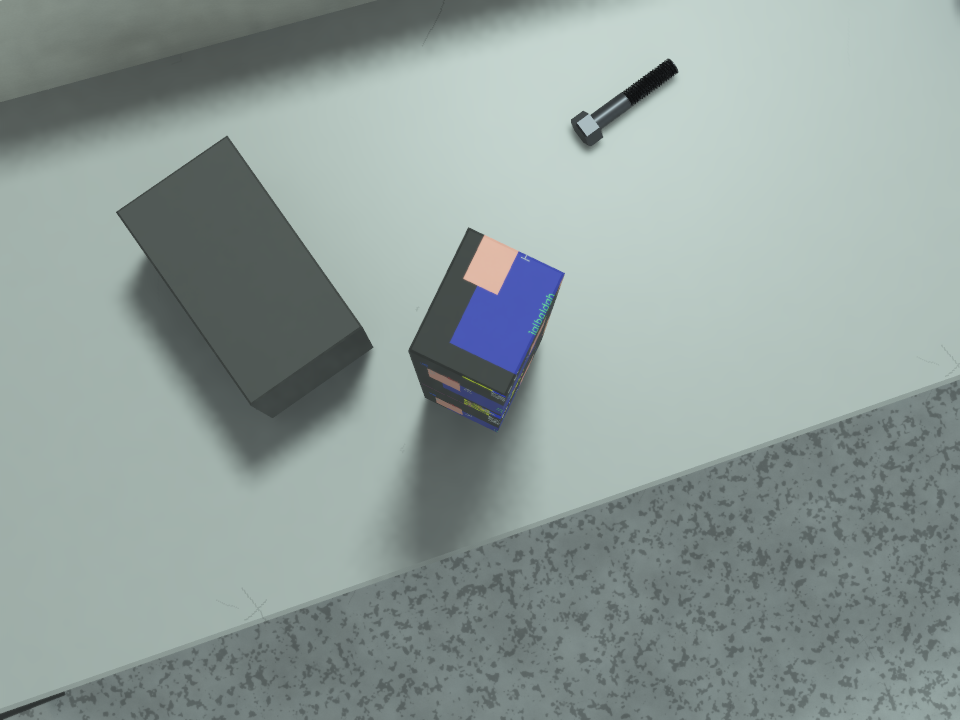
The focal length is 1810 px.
Query: Would a 0.04 m slot accommodate the box at [245, 279] widthwise? (yes/no)
Result: No.
Query: How far back from the lens is the box at [245, 279]?
Result: 0.692 m.
Query: depth of the bolt
Result: 0.767 m.
Query: The box at [245, 279] — real length?
Result: 0.106 m.
